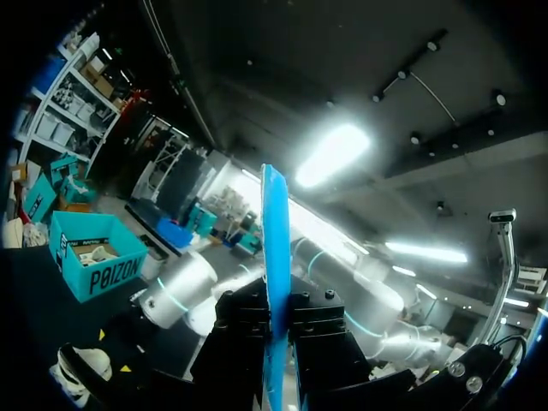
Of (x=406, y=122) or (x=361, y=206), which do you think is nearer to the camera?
(x=406, y=122)

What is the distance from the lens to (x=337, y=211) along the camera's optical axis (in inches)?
223.83

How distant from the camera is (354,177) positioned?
3.63 meters

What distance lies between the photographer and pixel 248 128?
13.864 ft

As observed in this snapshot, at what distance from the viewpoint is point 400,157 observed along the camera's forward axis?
7.559ft

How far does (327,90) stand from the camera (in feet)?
6.83

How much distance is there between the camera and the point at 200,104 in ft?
12.96

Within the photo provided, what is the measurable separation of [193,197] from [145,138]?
3.85 metres

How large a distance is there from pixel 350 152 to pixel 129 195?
4917 millimetres

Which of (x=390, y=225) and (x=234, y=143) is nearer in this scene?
(x=390, y=225)

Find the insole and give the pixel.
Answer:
[274,258]

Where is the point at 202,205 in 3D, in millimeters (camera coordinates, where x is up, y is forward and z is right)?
(67, 2179, -982)

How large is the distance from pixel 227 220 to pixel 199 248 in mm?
3981

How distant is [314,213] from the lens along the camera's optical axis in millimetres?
5788

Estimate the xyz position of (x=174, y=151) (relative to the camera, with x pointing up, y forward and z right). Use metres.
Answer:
(1.674, 4.237, -2.922)

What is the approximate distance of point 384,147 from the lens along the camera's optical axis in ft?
7.80

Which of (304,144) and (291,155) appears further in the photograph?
(291,155)

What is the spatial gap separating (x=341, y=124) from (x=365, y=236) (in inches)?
172.38
